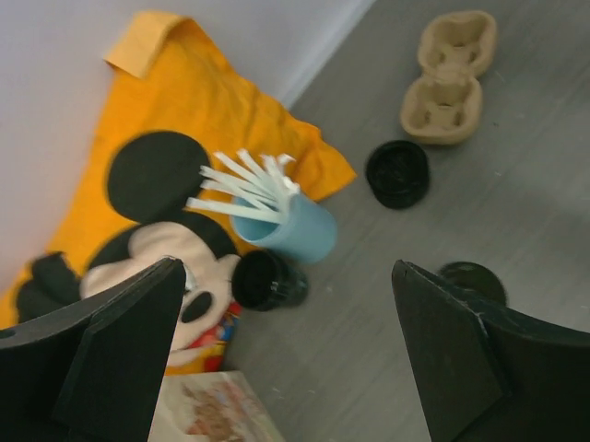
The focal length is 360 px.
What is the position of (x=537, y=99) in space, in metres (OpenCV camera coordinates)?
(0.358, -0.182, 0.529)

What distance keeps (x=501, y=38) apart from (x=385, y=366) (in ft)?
1.810

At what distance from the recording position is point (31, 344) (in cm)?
6.4

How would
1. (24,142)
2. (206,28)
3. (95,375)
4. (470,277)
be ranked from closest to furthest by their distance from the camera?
(95,375) → (470,277) → (24,142) → (206,28)

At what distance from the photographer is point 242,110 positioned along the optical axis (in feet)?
1.928

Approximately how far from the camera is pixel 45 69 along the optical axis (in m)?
0.497

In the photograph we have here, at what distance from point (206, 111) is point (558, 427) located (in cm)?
55.0

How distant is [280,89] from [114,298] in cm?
73.0

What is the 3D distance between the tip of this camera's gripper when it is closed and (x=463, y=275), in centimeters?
34.0

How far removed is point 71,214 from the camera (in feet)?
1.763

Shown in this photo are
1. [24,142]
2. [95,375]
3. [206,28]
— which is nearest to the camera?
[95,375]

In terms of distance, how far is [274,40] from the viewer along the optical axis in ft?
2.256

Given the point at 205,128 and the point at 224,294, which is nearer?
the point at 205,128

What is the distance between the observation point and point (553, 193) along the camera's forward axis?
19.14 inches

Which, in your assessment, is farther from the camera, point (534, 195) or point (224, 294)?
point (224, 294)

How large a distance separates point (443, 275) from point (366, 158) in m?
0.275

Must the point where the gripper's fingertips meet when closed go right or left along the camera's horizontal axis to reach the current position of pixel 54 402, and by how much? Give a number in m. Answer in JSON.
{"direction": "left", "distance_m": 0.043}

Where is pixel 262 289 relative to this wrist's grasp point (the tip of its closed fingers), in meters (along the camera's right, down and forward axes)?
(-0.052, 0.091, 0.446)

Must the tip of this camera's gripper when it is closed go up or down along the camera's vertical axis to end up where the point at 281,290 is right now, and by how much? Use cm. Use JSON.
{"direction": "down", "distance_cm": 7.8}

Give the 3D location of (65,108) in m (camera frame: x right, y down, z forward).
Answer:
(-0.346, -0.173, 0.539)

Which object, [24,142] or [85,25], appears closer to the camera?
[85,25]

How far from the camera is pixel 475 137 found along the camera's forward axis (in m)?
0.557

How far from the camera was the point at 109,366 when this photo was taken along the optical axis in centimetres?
8.9

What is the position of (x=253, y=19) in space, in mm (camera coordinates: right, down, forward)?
(-75, -362, 640)

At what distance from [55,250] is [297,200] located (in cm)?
38.3

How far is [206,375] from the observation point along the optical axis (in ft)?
1.807

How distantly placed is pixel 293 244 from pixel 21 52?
1.463 ft
